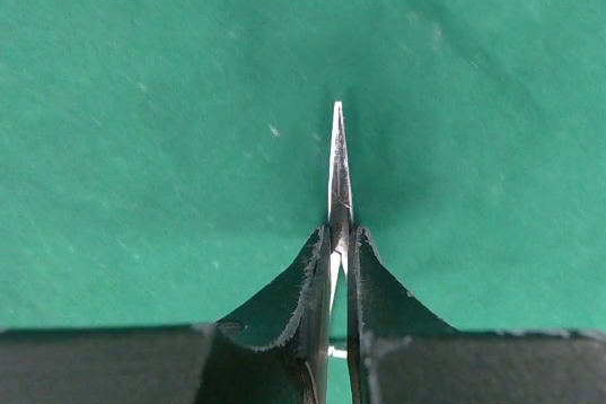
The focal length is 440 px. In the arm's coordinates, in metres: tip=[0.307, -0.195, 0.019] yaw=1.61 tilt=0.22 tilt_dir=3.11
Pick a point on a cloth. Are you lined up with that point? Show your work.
Cloth: pixel (508, 53)
Going straight down, the gripper lands at: (344, 222)
Error right in the picture ≈ 0.044 m
Error up in the picture ≈ 0.062 m
Picture right, in the arm's axes = (cos(yaw), sin(yaw)) = (cos(1.61), sin(1.61)) = (-0.039, 0.999)
Picture up, in the arm's axes = (-sin(yaw), cos(yaw)) = (-0.999, -0.039)
Move = error right · picture right + error up · picture up = 0.044 · (-0.039, 0.999) + 0.062 · (-0.999, -0.039) = (-0.064, 0.042) m
Target = tip + move = (0.307, -0.195) + (-0.064, 0.042) = (0.243, -0.153) m
Distance to move = √((-0.064)² + 0.042²) = 0.077 m
Lined up (within 0.02 m)? 0.077 ≥ 0.02, so no
